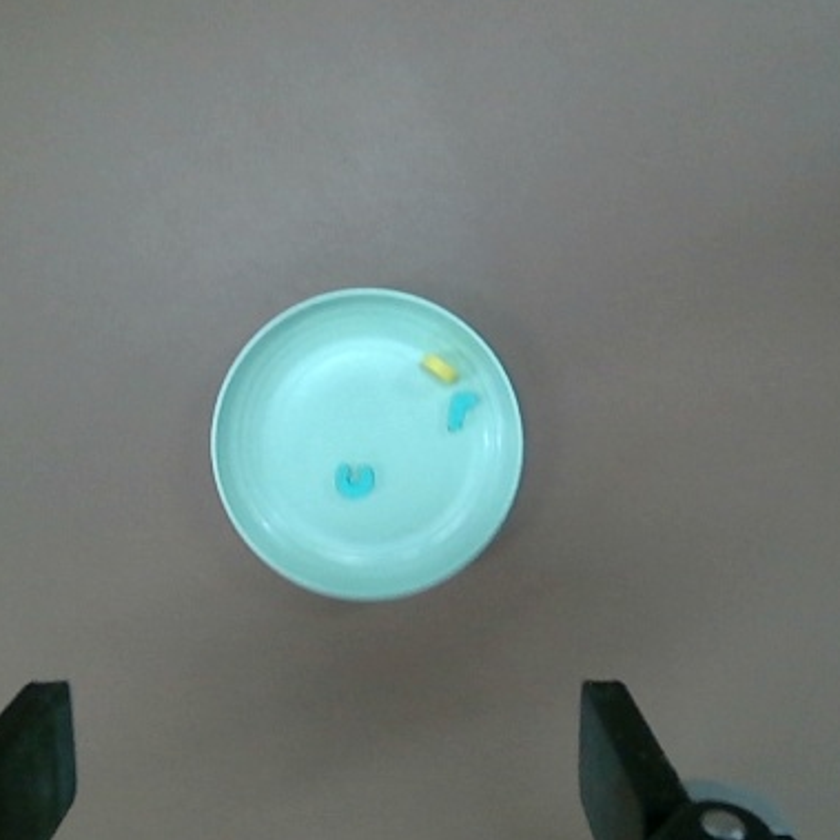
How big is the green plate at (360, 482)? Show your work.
Physical size ≈ 20.0 cm
Edges: (366, 289), (366, 599)
Size in the image = 599 − 289 = 310 px
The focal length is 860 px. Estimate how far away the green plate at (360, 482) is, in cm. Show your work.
Distance from the camera = focal length × physical size ÷ size in the image = 860 × 20.0 ÷ 310 = 55.5 cm
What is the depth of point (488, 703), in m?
0.58
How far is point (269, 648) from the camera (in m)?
0.58
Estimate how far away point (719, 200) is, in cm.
56.7
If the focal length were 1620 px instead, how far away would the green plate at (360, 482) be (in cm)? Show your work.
Distance from the camera = focal length × physical size ÷ size in the image = 1620 × 20.0 ÷ 310 = 104.5 cm
